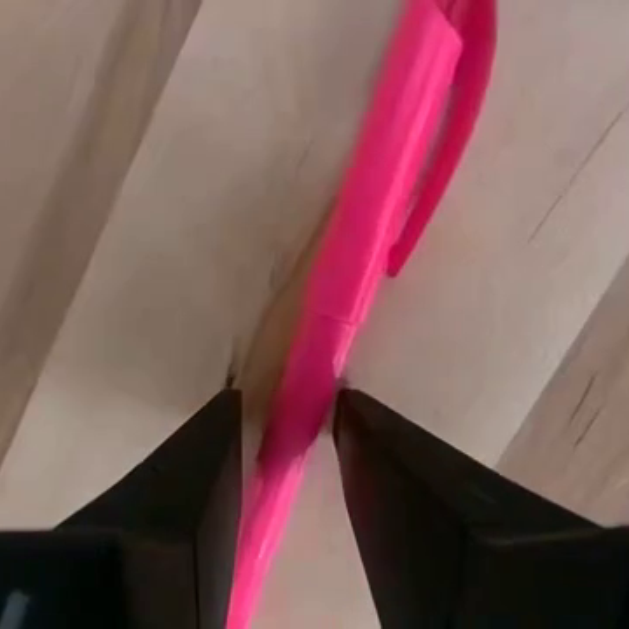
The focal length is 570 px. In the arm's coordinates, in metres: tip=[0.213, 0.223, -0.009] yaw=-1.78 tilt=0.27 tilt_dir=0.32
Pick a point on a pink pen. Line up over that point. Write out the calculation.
Pink pen: at (434, 79)
Spot straight below the gripper: (299, 411)
Gap right in the image ≈ 0.022 m
Gap up in the image ≈ 0.060 m
Image right, in the arm's axes = (cos(yaw), sin(yaw)) = (cos(-1.78), sin(-1.78)) = (-0.208, -0.978)
Image up, in the arm's axes = (-sin(yaw), cos(yaw)) = (0.978, -0.208)
Move = gap right * image right + gap up * image up = 0.022 * (-0.208, -0.978) + 0.060 * (0.978, -0.208) = (0.054, -0.034) m
New position = tip + move = (0.213, 0.223) + (0.054, -0.034) = (0.267, 0.189) m
Length of the move = sqrt(0.054^2 + (-0.034)^2) = 0.064 m
Already lined up (within 0.02 m)? 0.064 >= 0.02, so no
